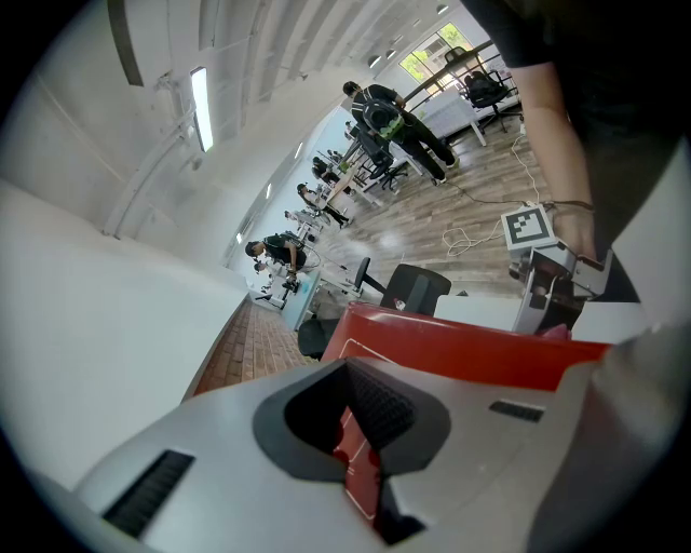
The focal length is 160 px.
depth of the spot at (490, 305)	1.4 ft
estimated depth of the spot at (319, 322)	3.7 ft
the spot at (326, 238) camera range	15.4 ft
